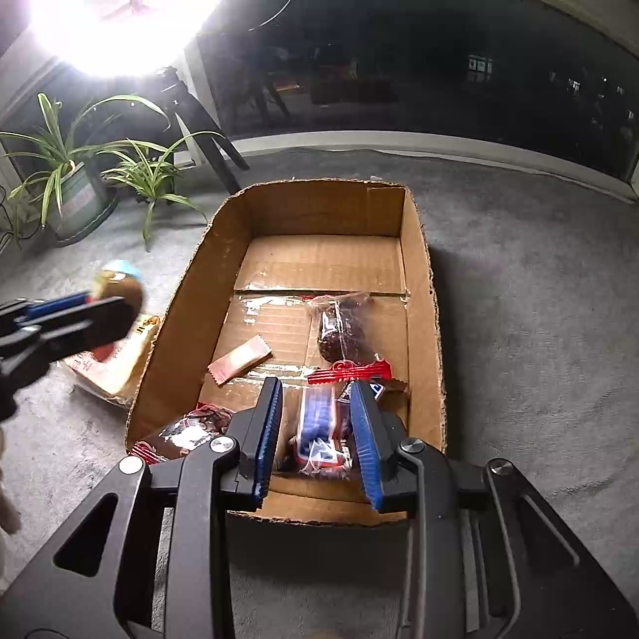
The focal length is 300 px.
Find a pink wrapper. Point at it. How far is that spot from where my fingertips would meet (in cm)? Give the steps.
Where the fingertips would meet: at (316, 394), depth ≈ 12.9 cm
Pink wrapper: at (241, 366), depth ≈ 22.4 cm
Forward = object depth − fingertip depth = 22.4 − 12.9 = 9.5 cm
Right of the fingertips ≈ -5.6 cm
Down from the fingertips ≈ 0.6 cm
Straight-line distance = √(forward² + right² + down²) = √(9.5² + (-5.6)² + 0.6²) = 11.0 cm
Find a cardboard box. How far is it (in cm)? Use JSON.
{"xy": [419, 275], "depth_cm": 20.7}
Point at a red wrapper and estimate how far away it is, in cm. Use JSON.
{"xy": [351, 370], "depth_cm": 19.0}
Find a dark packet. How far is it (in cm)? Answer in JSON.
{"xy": [186, 434], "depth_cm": 14.5}
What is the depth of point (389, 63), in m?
0.321
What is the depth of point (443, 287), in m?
0.254
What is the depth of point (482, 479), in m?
0.062
